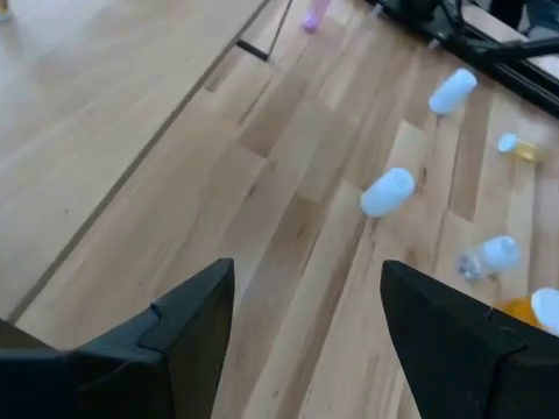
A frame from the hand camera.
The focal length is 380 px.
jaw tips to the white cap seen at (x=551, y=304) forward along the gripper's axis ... 0.222 m
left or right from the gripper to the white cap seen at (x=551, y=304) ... right
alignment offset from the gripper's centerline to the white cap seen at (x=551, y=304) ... right: 0.258 m, then down: 0.157 m
